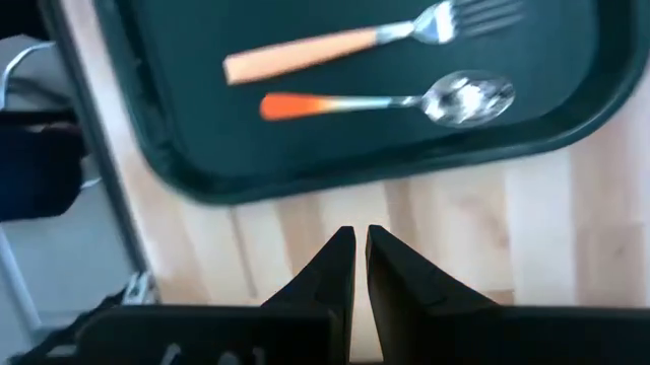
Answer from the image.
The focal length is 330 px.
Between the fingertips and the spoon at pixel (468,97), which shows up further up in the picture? The spoon at pixel (468,97)
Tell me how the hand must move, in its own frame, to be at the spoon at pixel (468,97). Right: 8.5 centimeters, then up: 3.3 centimeters, then forward: 13.6 centimeters
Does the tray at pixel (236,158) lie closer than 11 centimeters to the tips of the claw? Nope
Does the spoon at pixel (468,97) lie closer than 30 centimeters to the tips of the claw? Yep
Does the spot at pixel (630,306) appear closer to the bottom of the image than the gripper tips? Yep
